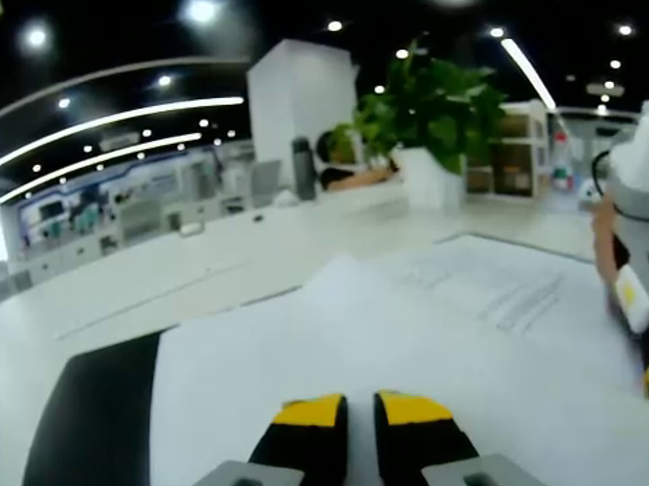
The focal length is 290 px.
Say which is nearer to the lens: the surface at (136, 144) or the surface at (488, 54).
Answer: It looks like the surface at (488, 54) is nearer.
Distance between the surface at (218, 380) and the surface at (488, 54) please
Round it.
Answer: It's about 4.46 m.
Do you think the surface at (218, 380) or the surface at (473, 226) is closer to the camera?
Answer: The surface at (218, 380), it seems.
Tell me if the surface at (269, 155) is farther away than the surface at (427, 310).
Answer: Yes.
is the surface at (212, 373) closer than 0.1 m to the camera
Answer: No.
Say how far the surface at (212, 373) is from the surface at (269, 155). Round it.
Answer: Estimated: 3.45 m.
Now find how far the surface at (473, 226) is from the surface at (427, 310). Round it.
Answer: I'd say 0.26 m.
